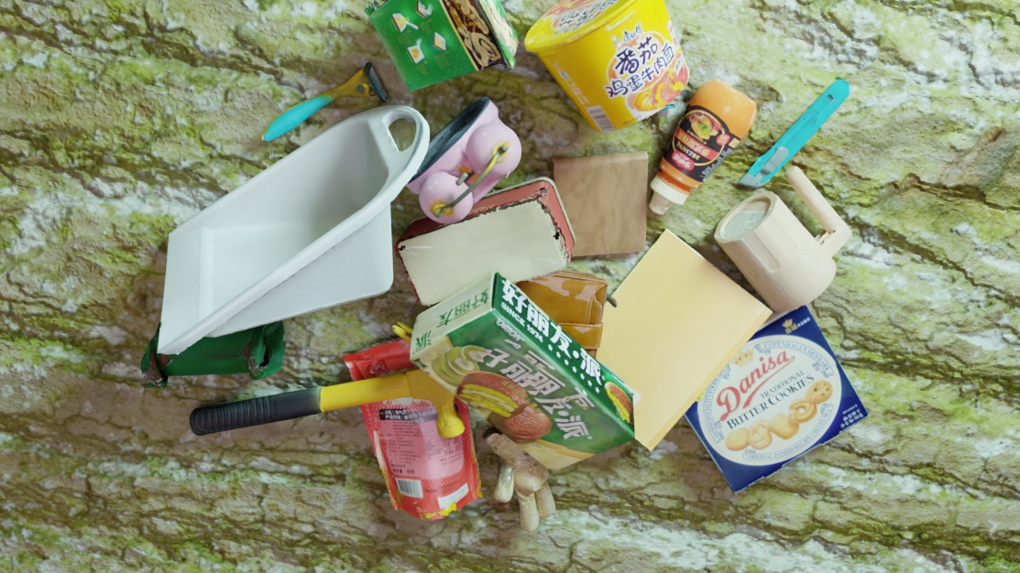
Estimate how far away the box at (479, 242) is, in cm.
84.8
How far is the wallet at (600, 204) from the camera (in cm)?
90.0
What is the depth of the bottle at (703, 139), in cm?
87.1
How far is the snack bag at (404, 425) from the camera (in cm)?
94.1
